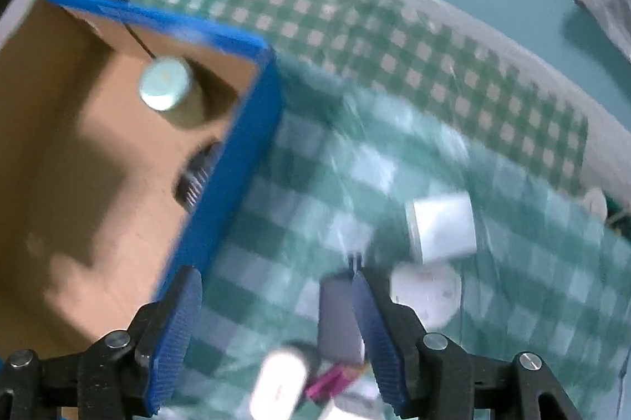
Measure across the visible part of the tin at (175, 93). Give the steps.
Actual span: about 4.2 cm
Edge pixels: (146, 106), (199, 83)
Apparent span = sqrt((199 - 146)^2 + (106 - 83)^2) = 58 px
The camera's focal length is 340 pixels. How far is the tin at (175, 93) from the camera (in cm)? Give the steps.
Depth = focal length * actual span / apparent span = 340 * 4.2 / 58 = 24.6 cm
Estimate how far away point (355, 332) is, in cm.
21.4
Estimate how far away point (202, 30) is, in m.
0.188
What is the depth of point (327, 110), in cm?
28.2
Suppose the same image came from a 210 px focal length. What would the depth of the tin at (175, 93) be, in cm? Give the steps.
Depth = focal length * actual span / apparent span = 210 * 4.2 / 58 = 15.2 cm
